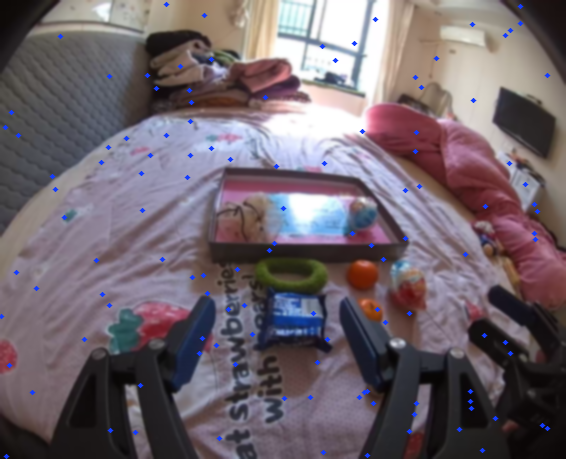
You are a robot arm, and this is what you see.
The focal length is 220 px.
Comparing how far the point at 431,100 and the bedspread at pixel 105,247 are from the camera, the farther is the point at 431,100.
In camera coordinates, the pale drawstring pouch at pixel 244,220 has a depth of 281 millimetres.
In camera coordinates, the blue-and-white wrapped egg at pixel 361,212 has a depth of 330 millimetres.
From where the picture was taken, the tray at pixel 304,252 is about 282 millimetres away.
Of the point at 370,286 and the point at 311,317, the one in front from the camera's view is the point at 311,317.
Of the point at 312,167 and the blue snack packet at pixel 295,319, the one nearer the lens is the blue snack packet at pixel 295,319.
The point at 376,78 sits 2084 millimetres from the camera.
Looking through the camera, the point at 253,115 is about 829 millimetres away.
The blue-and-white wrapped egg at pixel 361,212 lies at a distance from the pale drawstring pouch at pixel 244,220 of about 183 millimetres.
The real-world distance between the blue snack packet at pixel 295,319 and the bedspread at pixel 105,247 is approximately 283 millimetres.
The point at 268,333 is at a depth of 191 millimetres.
